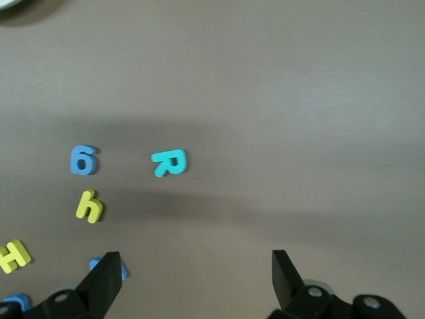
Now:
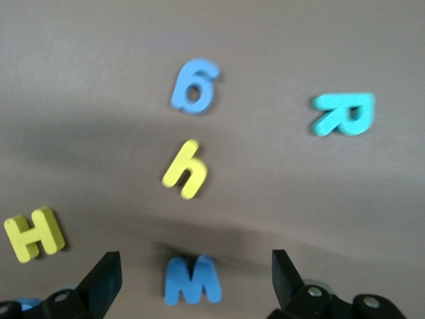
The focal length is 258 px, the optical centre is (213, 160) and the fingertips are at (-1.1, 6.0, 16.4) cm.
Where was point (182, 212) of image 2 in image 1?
[91, 231]
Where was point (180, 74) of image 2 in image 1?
[71, 155]
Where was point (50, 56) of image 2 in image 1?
out of view
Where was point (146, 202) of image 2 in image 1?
[71, 228]
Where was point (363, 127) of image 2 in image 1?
[181, 169]
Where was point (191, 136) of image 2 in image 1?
[88, 187]
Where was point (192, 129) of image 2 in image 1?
[88, 183]
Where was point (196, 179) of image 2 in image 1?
[94, 211]
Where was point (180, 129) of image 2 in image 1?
[80, 185]
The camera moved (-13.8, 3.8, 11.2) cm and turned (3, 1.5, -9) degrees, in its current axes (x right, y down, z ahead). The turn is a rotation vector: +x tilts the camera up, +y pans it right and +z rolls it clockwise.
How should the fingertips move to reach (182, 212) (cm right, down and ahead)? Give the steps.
In image 1: (91, 231)
Lens distortion: small
Without the rotation = (91, 231) rotated by (-3, -1.5, 9) degrees = (70, 226)
Disparity in x = 70 − 182 = -112 px
Pixels from centre = 70 − 213 = -143 px
Depth = (focal length × move right − pixels from centre × move ahead) ÷ disparity = (258 × (-13.8) − (-143) × 11.2) ÷ (-112) = (-3560.4 − (-1601.6)) ÷ (-112) = -1958.8 ÷ (-112) = 17.5 cm
Right of the camera = (x − centre x) × depth ÷ focal length = (182 − 213) × 17.5 ÷ 258 = -2.1 cm
Down from the camera = (y − centre y) × depth ÷ focal length = (212 − 160) × 17.5 ÷ 258 = 3.5 cm
From the fingertips = (right, down, depth) − fingertips = (-2.1, 3.5, 17.5) − (-1.1, 6.0, 16.4) = (-1.0, -2.5, 1.1) cm
If I closed now, would that point be between the fingertips? no
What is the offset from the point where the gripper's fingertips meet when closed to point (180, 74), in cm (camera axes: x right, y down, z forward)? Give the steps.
In image 1: (71, 155)
Lens distortion: small
Without the rotation = (71, 155) rotated by (-3, -1.5, 9) degrees = (64, 146)
Disparity in x = 64 − 180 = -116 px
Pixels from centre = 64 − 213 = -149 px
Depth = (focal length × move right − pixels from centre × move ahead) ÷ disparity = (258 × (-13.8) − (-149) × 11.2) ÷ (-116) = (-3560.4 − (-1668.8)) ÷ (-116) = -1891.6 ÷ (-116) = 16.3 cm
Right of the camera = (x − centre x) × depth ÷ focal length = (180 − 213) × 16.3 ÷ 258 = -2.1 cm
Down from the camera = (y − centre y) × depth ÷ focal length = (74 − 160) × 16.3 ÷ 258 = -5.4 cm
From the fingertips = (right, down, depth) − fingertips = (-2.1, -5.4, 16.3) − (-1.1, 6.0, 16.4) = (-1.0, -11.4, -0.1) cm
If I closed now, would that point be between the fingertips? no
